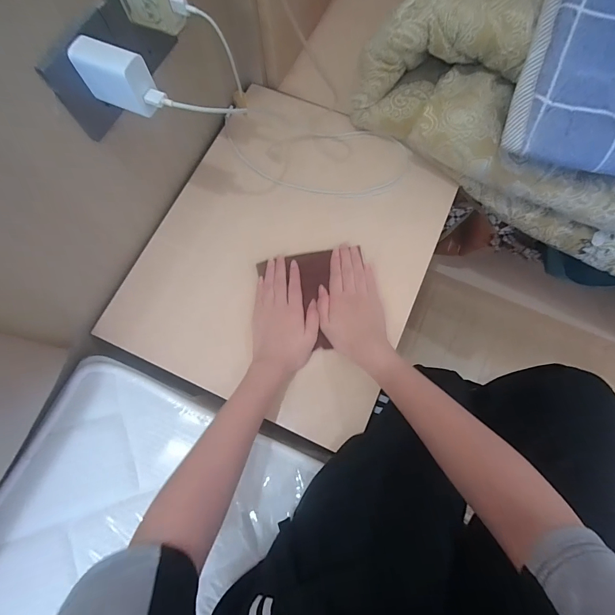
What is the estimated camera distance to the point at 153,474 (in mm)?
420

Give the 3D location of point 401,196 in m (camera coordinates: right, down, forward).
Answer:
(0.152, -0.181, 0.557)

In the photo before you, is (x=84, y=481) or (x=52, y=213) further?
(x=84, y=481)

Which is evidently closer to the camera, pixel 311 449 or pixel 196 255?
pixel 311 449

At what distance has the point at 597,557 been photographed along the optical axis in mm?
225

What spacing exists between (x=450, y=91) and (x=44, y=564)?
76.0 centimetres

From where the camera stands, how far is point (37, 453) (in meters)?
0.427

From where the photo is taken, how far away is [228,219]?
0.532 m

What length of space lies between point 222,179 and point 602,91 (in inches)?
19.28

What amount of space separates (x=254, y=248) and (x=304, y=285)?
12.0cm

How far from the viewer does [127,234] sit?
46.2 centimetres

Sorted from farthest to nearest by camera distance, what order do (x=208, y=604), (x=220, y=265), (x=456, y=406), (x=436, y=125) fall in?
(x=220, y=265) > (x=436, y=125) > (x=208, y=604) > (x=456, y=406)

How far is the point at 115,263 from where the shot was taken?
1.523 ft

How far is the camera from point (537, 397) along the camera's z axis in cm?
43.8

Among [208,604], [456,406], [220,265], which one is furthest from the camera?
[220,265]

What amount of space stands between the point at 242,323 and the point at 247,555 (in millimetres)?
300

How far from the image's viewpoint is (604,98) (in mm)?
380

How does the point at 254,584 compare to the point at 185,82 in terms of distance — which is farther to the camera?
the point at 185,82

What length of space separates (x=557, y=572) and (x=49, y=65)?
0.569 meters

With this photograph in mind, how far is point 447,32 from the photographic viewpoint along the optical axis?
1.377 feet

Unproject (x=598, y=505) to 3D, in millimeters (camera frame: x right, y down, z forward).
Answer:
(307, 210, 363)

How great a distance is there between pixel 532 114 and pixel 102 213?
517mm

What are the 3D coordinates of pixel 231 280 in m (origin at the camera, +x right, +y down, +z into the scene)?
(-0.118, -0.042, 0.532)
